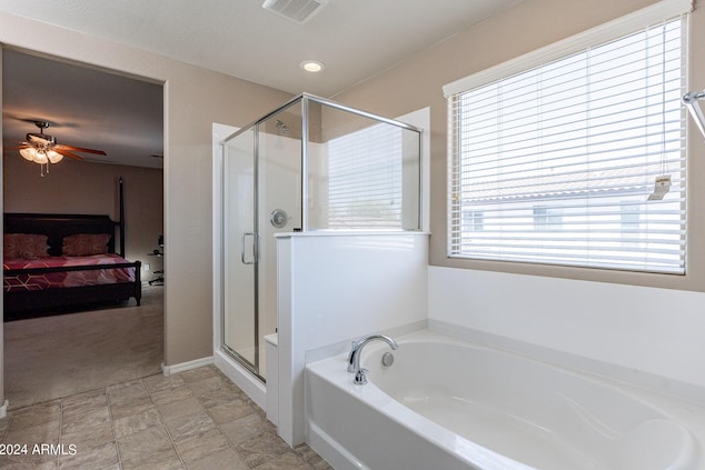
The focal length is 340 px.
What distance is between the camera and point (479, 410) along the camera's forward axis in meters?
1.90

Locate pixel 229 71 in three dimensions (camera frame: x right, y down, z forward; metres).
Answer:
(-1.02, -1.36, 2.82)

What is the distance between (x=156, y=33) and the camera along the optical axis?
2261 millimetres

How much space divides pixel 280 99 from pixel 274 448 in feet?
9.20

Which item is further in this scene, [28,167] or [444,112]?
[28,167]

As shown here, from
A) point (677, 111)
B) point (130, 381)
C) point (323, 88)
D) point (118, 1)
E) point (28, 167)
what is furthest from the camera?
point (28, 167)

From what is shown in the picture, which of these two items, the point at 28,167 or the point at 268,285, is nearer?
the point at 268,285

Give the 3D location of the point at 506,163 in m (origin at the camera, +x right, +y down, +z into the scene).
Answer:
(0.93, -0.43, 2.04)

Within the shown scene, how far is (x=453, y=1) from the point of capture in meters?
1.95

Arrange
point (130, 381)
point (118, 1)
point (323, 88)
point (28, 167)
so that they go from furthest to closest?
point (28, 167) > point (323, 88) > point (130, 381) > point (118, 1)

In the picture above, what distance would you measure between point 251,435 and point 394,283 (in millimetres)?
1193

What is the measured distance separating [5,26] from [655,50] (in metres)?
3.49

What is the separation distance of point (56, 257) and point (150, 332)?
10.8ft

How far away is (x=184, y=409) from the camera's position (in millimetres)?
2148

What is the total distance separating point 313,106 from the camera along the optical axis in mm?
1934

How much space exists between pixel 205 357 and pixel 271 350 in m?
1.15

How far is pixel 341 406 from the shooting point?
62.5 inches

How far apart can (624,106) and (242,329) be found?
2765 millimetres

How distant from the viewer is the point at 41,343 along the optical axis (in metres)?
3.35

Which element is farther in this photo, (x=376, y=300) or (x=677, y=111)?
(x=376, y=300)

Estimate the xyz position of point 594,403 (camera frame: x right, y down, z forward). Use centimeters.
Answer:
(110, 77, 155)

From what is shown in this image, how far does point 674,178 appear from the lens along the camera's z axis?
148cm

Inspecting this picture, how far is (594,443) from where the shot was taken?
150cm
